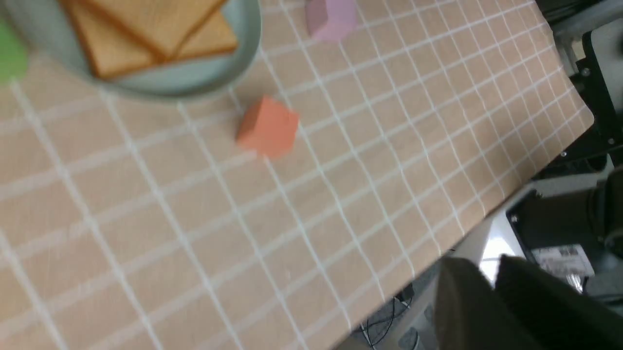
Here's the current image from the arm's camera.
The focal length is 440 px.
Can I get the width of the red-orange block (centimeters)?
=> Looks like 4.4 centimetres.
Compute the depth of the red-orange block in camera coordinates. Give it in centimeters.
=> Around 34.3 centimetres.
